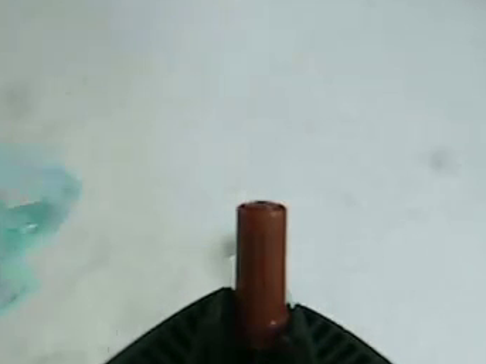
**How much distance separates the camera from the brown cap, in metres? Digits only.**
0.125

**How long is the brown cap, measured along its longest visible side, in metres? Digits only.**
0.029

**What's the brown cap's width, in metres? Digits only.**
0.010

